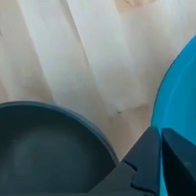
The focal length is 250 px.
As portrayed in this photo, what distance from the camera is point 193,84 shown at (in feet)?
0.436

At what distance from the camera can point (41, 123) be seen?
0.777 feet

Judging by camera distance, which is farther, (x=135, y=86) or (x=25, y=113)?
(x=135, y=86)

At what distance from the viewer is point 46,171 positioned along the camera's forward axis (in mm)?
254

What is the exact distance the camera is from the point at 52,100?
0.881ft

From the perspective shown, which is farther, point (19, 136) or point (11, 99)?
point (11, 99)

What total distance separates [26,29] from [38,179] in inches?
5.73

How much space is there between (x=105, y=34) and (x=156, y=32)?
50 mm

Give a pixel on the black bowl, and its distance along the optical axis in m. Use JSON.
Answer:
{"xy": [17, 159], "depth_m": 0.254}

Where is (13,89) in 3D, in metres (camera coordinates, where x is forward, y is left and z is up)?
(0.274, 0.083, 0.008)

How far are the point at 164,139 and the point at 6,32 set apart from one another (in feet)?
0.743

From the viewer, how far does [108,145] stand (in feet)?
0.618

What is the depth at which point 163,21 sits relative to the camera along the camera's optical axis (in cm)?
24.2

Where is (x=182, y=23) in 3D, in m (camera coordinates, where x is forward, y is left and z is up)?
(0.239, -0.082, 0.074)

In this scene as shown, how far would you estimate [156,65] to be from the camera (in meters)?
0.247

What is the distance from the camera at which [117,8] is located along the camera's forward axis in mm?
249

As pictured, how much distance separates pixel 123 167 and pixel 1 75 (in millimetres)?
233

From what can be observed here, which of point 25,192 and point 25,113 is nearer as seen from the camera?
point 25,113
